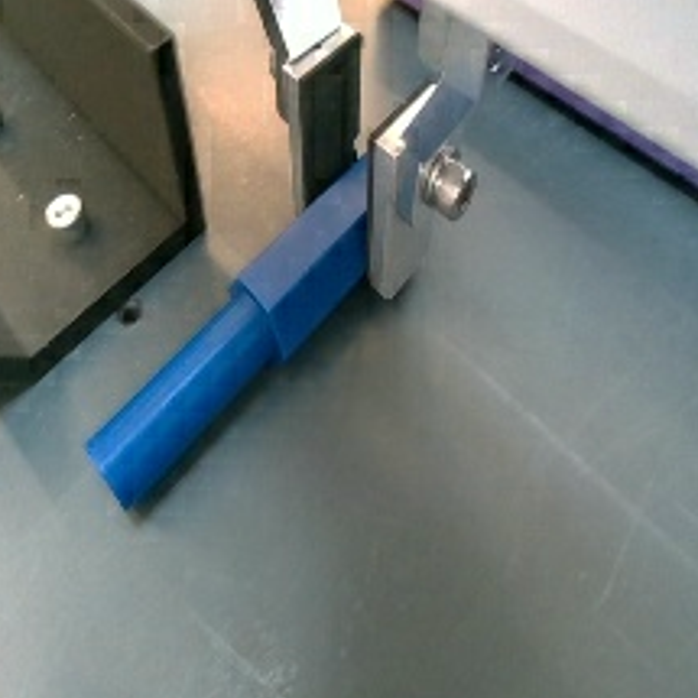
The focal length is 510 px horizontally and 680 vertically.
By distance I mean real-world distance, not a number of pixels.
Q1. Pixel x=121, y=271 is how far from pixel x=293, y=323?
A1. about 5.3 centimeters

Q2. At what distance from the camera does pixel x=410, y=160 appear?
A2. about 11.7 centimeters

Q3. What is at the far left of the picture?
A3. It is a black angled bracket or fixture with a light-coloured screw in it.

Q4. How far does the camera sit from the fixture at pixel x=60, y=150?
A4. about 15.7 centimeters

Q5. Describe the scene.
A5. A gripper with metal fingers is at the upper part of the view, next to a blue peg-like part with a wider angular section and a narrower round end. The part is over a scuffed grey surface. A black bracket with a screw is on the left.

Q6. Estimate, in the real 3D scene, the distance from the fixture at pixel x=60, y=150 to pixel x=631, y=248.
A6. about 18.5 centimeters

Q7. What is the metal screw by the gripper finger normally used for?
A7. Fastening parts together

